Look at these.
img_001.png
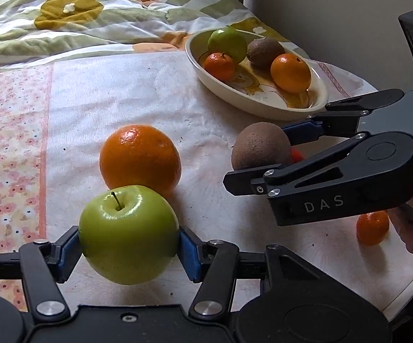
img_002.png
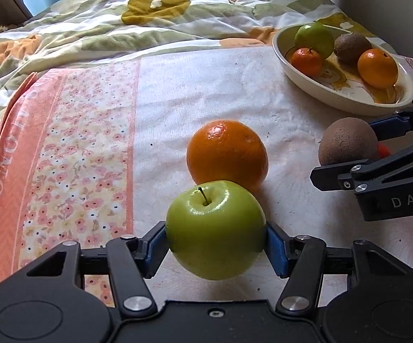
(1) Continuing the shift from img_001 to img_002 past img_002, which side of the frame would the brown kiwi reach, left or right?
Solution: Right
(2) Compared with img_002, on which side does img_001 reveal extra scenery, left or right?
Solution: Right
